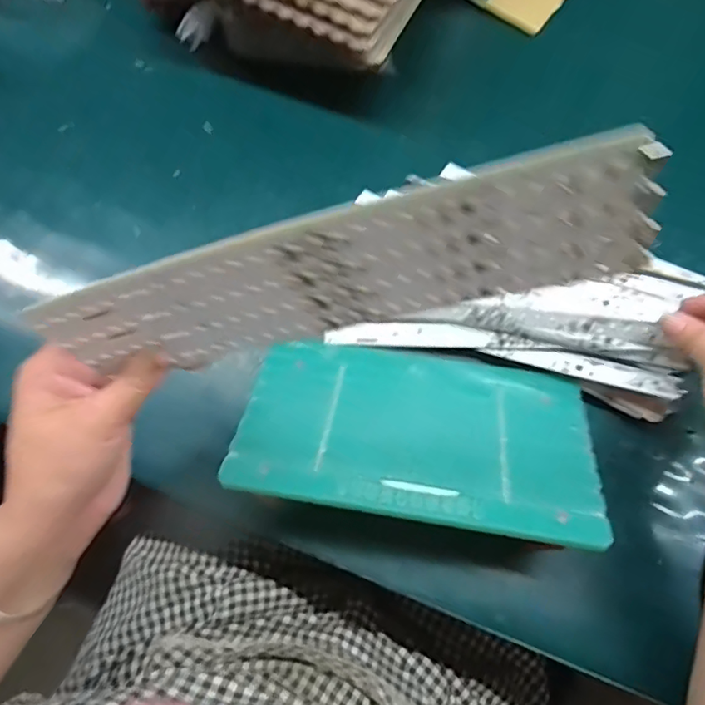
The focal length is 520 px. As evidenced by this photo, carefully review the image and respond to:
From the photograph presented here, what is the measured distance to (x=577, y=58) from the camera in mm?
543

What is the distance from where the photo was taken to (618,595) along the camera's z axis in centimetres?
35.9

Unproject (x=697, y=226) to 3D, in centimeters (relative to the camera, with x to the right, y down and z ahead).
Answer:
(31.2, -11.4, 47.1)

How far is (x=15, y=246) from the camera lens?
494mm

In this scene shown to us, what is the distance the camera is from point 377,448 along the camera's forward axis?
35.0 centimetres

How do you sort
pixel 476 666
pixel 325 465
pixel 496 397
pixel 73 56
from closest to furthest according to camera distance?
1. pixel 325 465
2. pixel 496 397
3. pixel 476 666
4. pixel 73 56

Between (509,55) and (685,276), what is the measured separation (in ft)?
0.992

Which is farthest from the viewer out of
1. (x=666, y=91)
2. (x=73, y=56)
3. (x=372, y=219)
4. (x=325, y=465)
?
(x=73, y=56)

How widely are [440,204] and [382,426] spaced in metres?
0.193

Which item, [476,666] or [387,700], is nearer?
[387,700]

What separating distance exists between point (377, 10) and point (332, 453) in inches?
14.31

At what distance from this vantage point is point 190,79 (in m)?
0.546

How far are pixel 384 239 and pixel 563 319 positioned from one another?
207 mm

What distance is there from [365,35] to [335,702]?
531 mm

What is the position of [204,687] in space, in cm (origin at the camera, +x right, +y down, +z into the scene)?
(-8.8, 19.9, 31.0)

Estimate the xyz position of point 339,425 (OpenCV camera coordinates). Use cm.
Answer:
(-0.9, 5.0, 36.2)

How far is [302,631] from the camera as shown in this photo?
1.520 ft

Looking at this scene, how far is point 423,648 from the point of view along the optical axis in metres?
0.464

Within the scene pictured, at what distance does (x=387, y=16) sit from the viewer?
0.446 meters

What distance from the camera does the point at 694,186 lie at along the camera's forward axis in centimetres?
49.2

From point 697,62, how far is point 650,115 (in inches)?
2.86

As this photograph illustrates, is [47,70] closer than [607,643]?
No

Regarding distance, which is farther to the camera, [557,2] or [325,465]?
[557,2]
